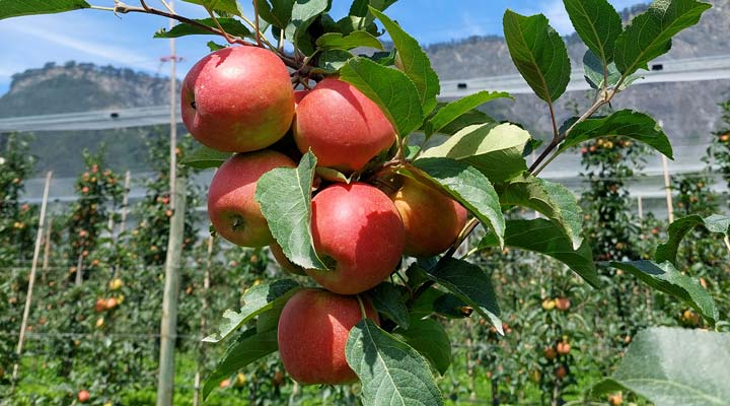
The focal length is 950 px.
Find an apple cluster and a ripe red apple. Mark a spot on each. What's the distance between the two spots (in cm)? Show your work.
Apple cluster: at (340, 211), depth ≈ 66.0 cm
Ripe red apple: at (237, 99), depth ≈ 66.3 cm
Offset across the image ≈ 10.6 cm
Depth offset = 66.3 - 66.0 = 0.3 cm
Total distance = √(offset across the image² + depth offset²) = √(10.6² + 0.3²) = 10.6 cm
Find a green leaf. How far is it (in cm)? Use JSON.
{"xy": [291, 210], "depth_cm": 62.4}
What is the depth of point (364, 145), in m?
0.679
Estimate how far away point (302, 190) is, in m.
0.629
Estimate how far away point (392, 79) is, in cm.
64.1
